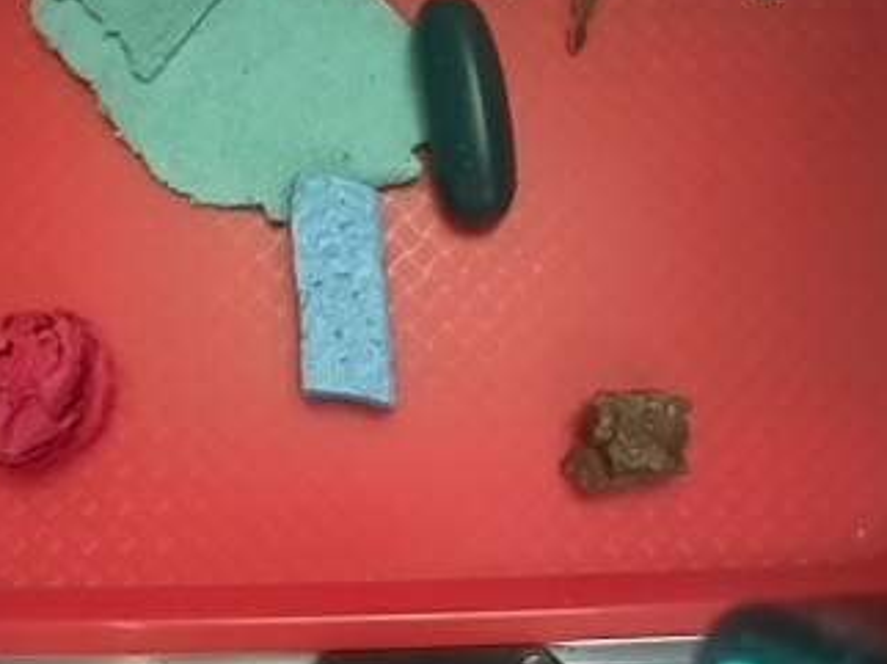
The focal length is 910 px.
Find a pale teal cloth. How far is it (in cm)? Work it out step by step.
Position in the image: (232, 61)
Endpoints: (69, 69), (408, 55)
Span in pixels = √((408 − 69)² + (69 − 55)²) = 339 px
Actual span ≈ 12.0 cm
Depth = focal length × actual span ÷ span in pixels = 910 × 12.0 ÷ 339 = 32.2 cm
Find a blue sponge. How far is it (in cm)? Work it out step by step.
Position in the image: (342, 287)
Endpoints: (334, 178), (350, 400)
Span in pixels = √((350 − 334)² + (400 − 178)²) = 223 px
Actual span ≈ 7.4 cm
Depth = focal length × actual span ÷ span in pixels = 910 × 7.4 ÷ 223 = 30.2 cm
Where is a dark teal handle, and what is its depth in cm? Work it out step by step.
Position in the image: (466, 106)
Endpoints: (421, 116), (509, 105)
Span in pixels = √((509 − 421)² + (116 − 105)²) = 89 px
Actual span ≈ 3.0 cm
Depth = focal length × actual span ÷ span in pixels = 910 × 3.0 ÷ 89 = 30.7 cm
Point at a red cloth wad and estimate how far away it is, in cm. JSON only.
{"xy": [23, 387], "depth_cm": 29.3}
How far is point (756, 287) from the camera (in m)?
0.319
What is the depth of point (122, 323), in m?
0.315
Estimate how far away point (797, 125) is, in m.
0.322
